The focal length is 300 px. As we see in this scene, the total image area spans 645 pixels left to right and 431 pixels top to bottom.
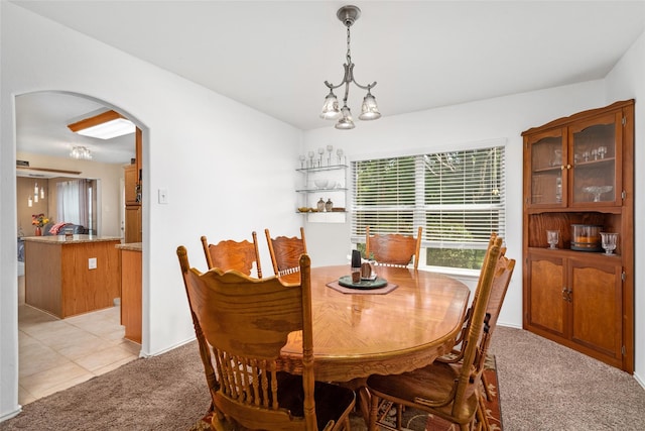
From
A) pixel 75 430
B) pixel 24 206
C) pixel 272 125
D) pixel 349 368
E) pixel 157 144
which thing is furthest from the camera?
pixel 24 206

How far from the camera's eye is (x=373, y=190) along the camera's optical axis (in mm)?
4207

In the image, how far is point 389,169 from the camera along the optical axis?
160 inches

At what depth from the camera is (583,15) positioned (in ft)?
6.50

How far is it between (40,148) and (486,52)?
23.7 ft

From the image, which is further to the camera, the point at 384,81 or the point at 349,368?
the point at 384,81

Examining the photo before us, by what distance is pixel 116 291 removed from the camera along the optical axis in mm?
4141

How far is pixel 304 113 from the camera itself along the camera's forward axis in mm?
3916

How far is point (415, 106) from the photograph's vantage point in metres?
3.65

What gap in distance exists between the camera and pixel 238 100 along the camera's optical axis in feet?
11.5

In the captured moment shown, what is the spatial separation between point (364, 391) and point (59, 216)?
31.9ft

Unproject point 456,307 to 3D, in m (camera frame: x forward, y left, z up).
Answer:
(1.52, -0.67, -0.46)

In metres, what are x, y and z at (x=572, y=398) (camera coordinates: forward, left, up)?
(2.00, -1.64, -1.20)

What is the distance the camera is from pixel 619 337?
2.37 m

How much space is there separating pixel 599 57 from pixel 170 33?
3403 mm

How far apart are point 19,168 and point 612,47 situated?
8639 millimetres

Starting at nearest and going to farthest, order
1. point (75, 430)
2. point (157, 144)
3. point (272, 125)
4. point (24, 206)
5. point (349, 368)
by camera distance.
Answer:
point (349, 368), point (75, 430), point (157, 144), point (272, 125), point (24, 206)

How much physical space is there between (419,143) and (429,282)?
226cm

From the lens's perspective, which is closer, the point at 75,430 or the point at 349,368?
the point at 349,368

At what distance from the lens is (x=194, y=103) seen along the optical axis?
3.02 metres

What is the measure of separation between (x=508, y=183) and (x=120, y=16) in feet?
12.2

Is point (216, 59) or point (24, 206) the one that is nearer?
point (216, 59)

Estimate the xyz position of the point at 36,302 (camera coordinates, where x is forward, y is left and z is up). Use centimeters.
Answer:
(396, 372, -113)
